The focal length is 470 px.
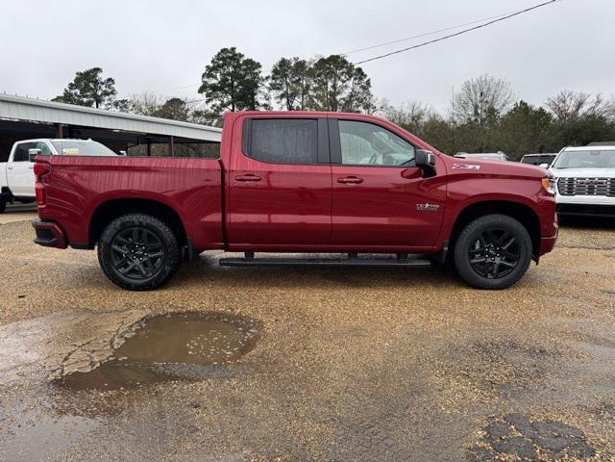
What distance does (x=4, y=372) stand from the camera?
334 cm

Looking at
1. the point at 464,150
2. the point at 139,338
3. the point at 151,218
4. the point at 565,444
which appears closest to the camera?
the point at 565,444

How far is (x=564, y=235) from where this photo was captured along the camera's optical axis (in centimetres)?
930

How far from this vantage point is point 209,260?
682cm

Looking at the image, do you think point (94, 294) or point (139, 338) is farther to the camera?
point (94, 294)

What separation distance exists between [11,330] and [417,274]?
14.6 feet

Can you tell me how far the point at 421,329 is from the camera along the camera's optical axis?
13.6 ft

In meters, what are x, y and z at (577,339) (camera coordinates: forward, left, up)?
(3.95, -2.25, -0.90)

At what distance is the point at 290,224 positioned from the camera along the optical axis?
507 centimetres

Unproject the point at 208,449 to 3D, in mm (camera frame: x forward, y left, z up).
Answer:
(2498, 526, -1151)

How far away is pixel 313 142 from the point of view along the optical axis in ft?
16.8

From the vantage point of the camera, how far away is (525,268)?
521cm

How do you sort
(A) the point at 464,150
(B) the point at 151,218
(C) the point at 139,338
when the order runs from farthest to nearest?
(A) the point at 464,150
(B) the point at 151,218
(C) the point at 139,338

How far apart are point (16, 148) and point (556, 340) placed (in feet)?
47.2

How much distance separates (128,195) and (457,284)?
3.85m

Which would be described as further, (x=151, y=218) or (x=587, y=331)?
(x=151, y=218)

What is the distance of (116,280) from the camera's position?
204 inches

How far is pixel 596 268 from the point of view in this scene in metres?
6.47

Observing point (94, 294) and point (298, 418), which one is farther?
point (94, 294)

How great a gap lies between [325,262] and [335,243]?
0.23 m

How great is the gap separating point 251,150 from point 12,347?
9.30 ft

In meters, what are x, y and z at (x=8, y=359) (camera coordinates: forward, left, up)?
(3.56, 2.26, -0.97)

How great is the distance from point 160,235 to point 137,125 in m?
20.0
